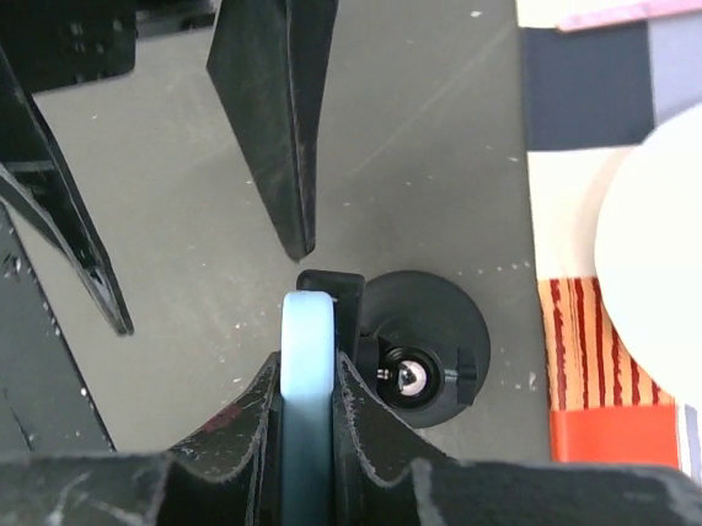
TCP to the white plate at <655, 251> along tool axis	145 mm
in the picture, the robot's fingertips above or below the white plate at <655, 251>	below
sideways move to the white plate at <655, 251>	224 mm to the right
